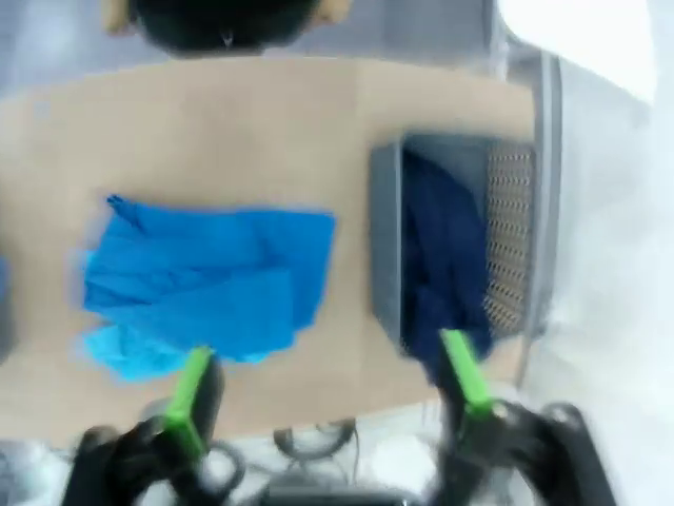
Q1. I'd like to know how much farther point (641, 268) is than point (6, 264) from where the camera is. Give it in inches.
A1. 30.1

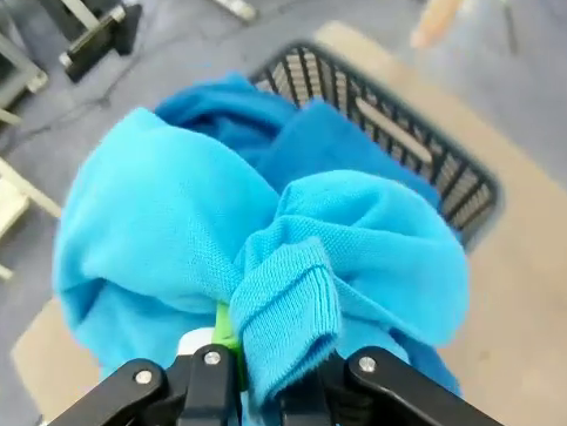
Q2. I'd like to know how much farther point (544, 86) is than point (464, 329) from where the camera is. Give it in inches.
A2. 36.3

